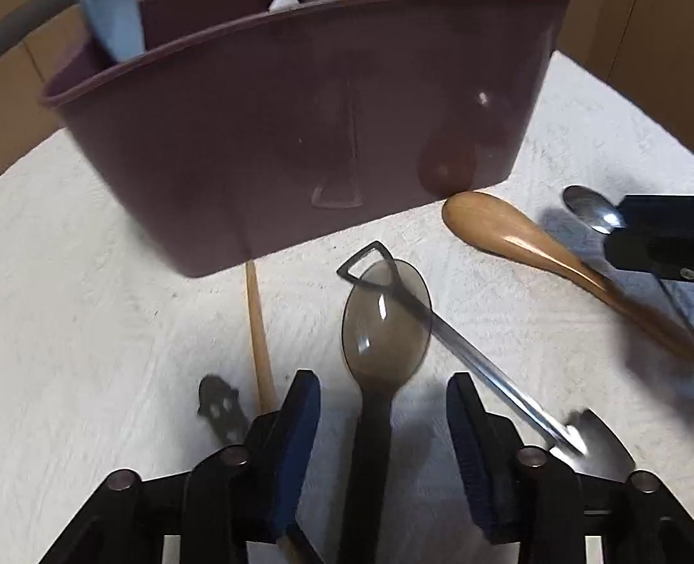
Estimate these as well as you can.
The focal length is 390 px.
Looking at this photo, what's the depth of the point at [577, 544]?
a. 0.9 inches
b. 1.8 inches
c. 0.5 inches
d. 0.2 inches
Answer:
b.
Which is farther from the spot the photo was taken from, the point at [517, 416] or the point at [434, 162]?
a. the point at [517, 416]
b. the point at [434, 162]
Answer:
b.
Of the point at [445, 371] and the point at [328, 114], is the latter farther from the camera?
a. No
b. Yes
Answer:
a.
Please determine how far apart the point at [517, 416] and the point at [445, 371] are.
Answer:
1.3 inches.
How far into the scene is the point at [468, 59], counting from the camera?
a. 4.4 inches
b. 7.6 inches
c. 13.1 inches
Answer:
a.
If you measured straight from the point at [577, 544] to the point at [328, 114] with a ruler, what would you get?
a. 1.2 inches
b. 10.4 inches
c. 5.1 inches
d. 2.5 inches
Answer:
c.
